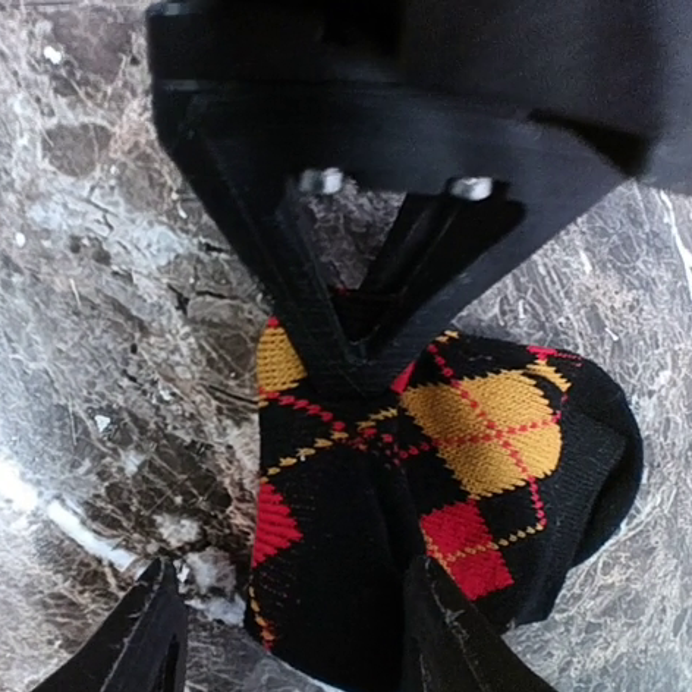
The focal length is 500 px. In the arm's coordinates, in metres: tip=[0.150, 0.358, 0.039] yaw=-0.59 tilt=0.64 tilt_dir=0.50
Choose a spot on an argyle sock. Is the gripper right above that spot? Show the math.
Argyle sock: pixel (510, 446)
Where the gripper would land: (291, 605)
Error right in the picture ≈ 0.062 m
Error up in the picture ≈ 0.030 m
Picture right, in the arm's axes = (cos(yaw), sin(yaw)) = (cos(-0.59), sin(-0.59)) = (0.831, -0.556)
Picture up, in the arm's axes = (-sin(yaw), cos(yaw)) = (0.556, 0.831)
Move = error right · picture right + error up · picture up = 0.062 · (0.831, -0.556) + 0.030 · (0.556, 0.831) = (0.068, -0.010) m
Target = tip + move = (0.150, 0.358) + (0.068, -0.010) = (0.218, 0.348) m
Length of the move = √(0.068² + (-0.010)²) = 0.069 m
Lined up (within 0.02 m)? 0.069 ≥ 0.02, so no
